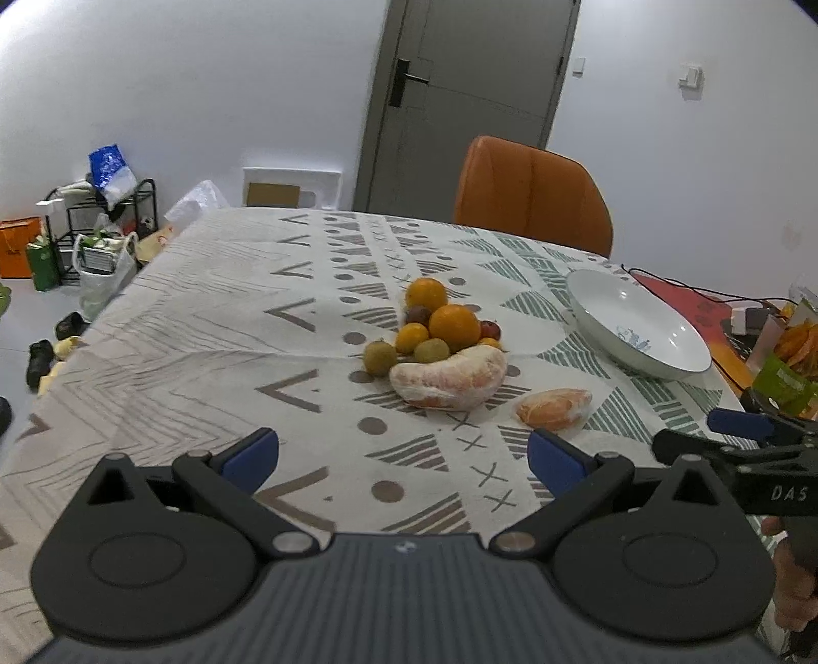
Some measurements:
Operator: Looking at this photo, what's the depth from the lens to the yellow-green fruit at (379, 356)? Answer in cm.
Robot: 26.8 cm
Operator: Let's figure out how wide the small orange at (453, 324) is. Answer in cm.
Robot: 4.2 cm
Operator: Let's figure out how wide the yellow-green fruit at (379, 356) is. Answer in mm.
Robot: 24 mm
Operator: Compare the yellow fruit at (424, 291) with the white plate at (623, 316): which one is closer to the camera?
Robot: The yellow fruit
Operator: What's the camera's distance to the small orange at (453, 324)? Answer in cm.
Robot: 29.6 cm
